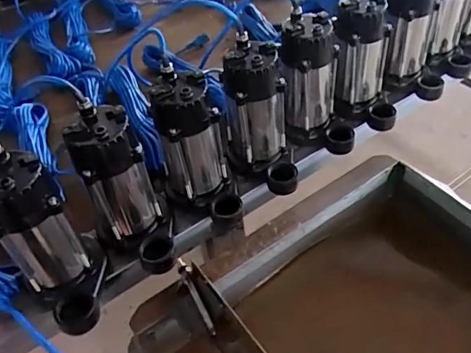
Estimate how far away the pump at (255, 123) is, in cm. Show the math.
Edge pixels: (245, 31), (268, 188)
Actual size ≈ 27.1 cm
Size in the image = √((268 − 245)² + (188 − 31)²) = 159 px
Focal length ≈ 460 px
Depth = focal length × actual size ÷ size in the image = 460 × 27.1 ÷ 159 = 78.4 cm
